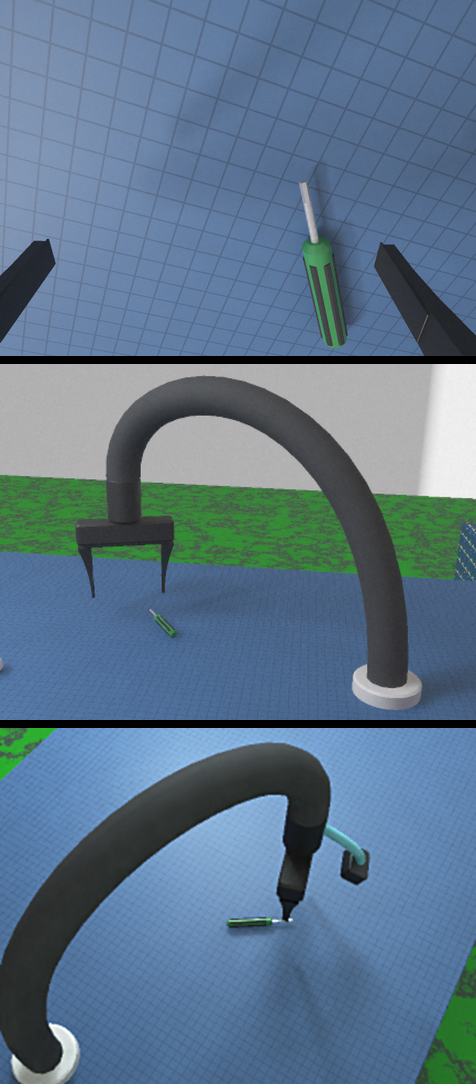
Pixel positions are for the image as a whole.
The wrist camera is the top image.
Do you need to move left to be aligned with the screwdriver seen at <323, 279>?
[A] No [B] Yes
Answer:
[A]
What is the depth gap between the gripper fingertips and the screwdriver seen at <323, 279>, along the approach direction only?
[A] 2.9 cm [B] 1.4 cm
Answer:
[A]
